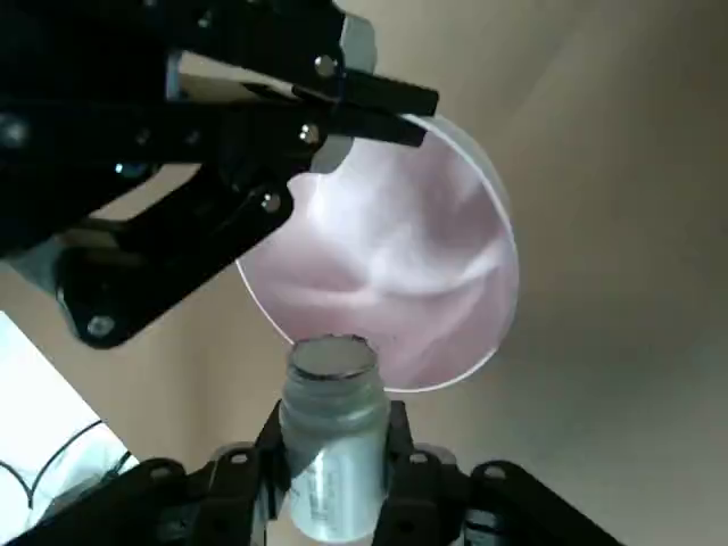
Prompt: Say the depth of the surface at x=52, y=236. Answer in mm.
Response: 89 millimetres

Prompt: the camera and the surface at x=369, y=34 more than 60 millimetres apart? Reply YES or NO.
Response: YES

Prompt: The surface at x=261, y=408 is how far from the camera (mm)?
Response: 400 millimetres

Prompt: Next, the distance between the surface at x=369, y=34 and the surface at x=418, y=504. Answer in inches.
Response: 4 inches

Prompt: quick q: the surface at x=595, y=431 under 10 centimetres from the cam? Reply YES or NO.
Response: NO

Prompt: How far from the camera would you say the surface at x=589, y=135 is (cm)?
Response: 26 centimetres

